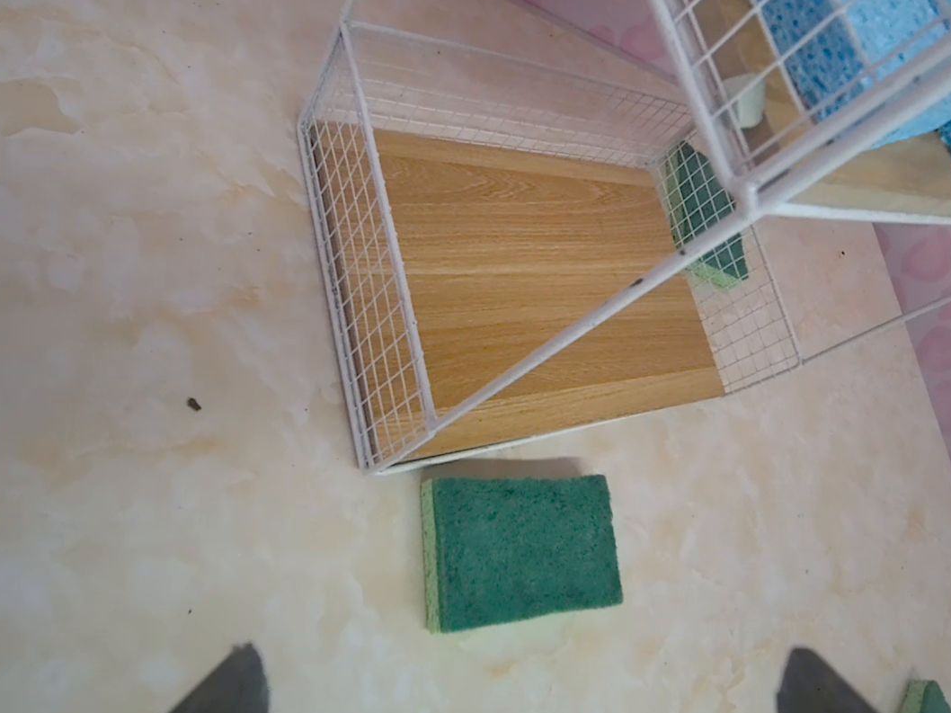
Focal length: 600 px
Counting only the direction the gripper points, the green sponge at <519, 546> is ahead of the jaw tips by 18 centimeters.
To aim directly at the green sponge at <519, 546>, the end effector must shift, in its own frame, down.
